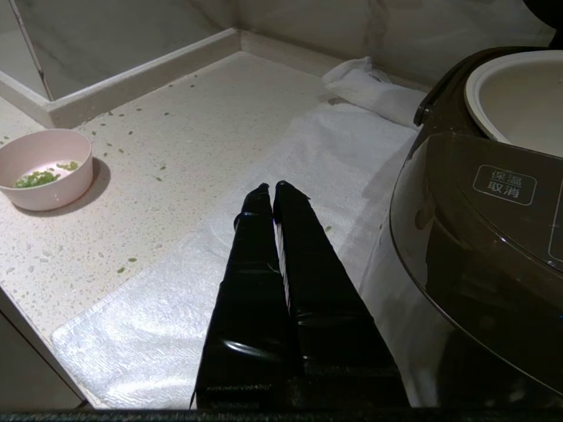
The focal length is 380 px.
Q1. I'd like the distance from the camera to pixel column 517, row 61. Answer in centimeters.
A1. 34.2 cm.

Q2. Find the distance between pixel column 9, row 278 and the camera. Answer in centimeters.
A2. 35.6 cm.

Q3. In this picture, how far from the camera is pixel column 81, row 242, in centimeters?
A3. 39.4 cm.

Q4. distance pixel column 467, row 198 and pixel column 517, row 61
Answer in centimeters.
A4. 24.8 cm.

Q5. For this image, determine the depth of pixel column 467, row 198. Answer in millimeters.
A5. 165 mm.

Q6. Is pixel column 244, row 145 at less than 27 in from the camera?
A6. Yes.

